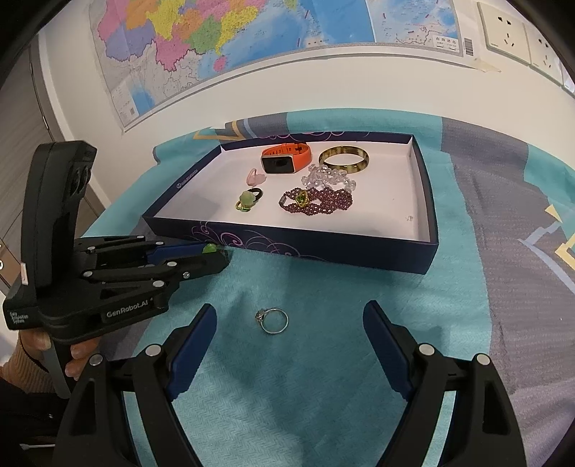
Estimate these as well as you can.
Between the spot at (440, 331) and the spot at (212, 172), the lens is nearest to the spot at (440, 331).
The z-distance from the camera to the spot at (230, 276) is 6.8 inches.
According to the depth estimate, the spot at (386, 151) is 9.5 inches from the camera.
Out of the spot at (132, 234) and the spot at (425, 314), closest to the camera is the spot at (425, 314).
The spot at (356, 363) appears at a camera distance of 4.3 inches.
